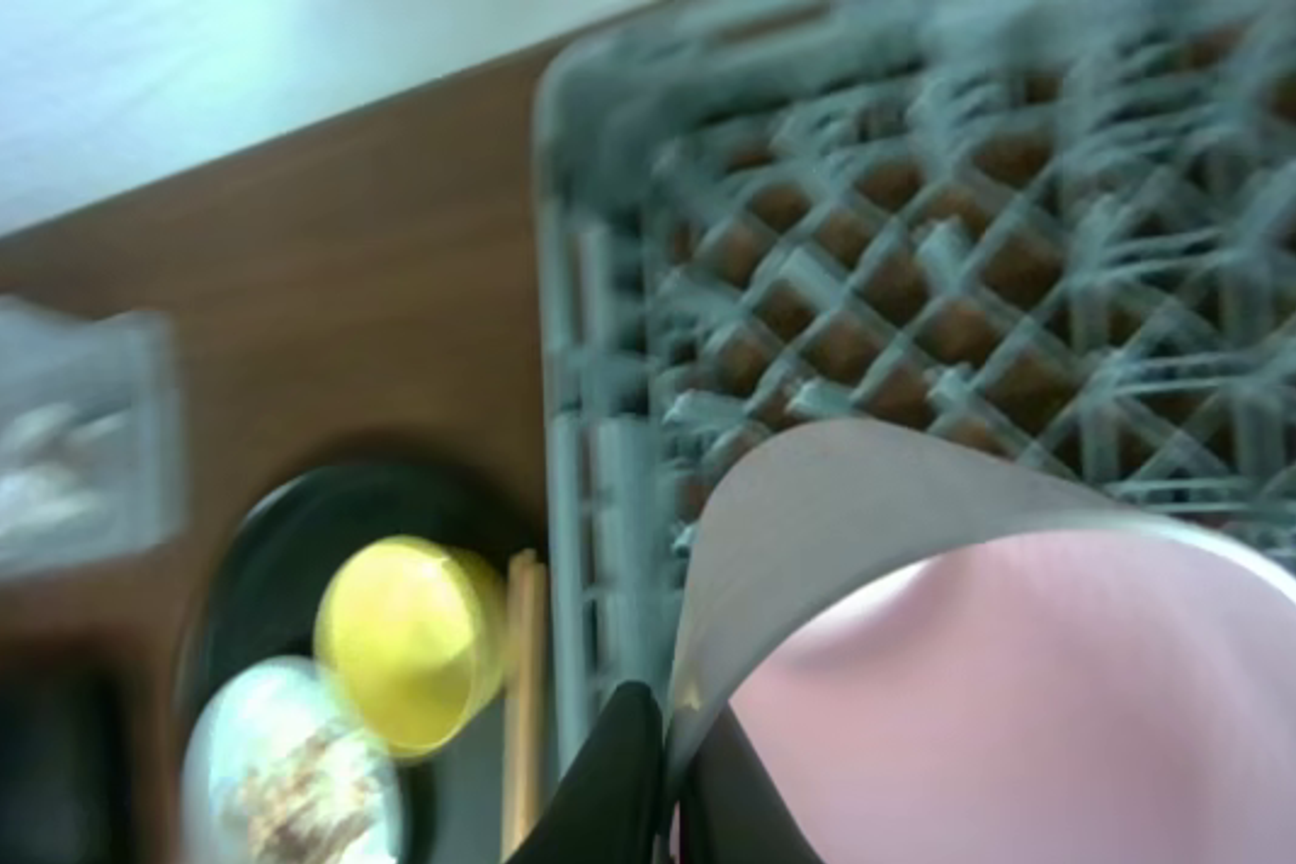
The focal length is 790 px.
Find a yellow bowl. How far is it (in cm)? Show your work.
Position in the image: (413, 620)
Edge pixels: (345, 564), (484, 703)
Size in pixels = sqrt((484 - 345)^2 + (703 - 564)^2) = 197 px
Physical size: about 12.5 cm
Distance = focal length * physical size / size in pixels = 790 * 12.5 / 197 = 50.1 cm
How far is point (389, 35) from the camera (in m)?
0.48
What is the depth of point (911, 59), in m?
0.37
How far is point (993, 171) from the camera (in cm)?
37.4
